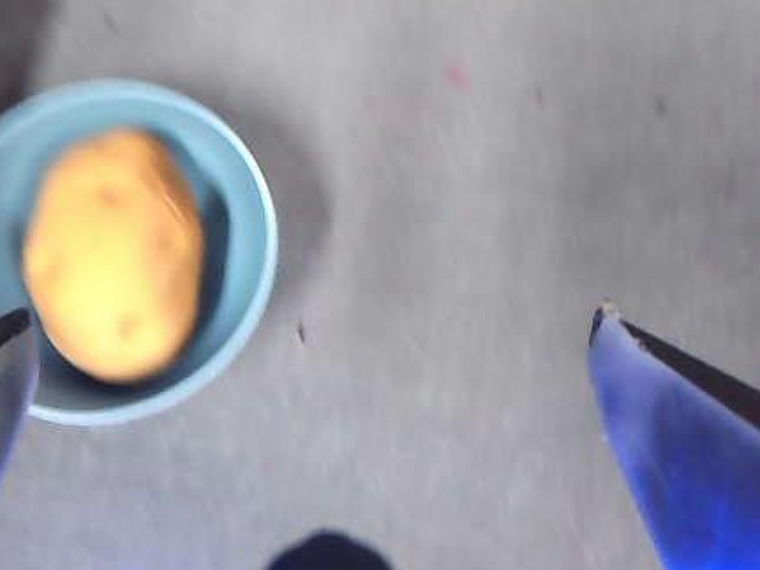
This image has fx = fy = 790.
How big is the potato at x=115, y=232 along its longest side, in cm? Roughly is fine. Approximately 9 cm
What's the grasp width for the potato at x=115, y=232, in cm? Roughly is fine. Approximately 6 cm
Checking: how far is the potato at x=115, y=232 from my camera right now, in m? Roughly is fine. Approximately 0.28 m
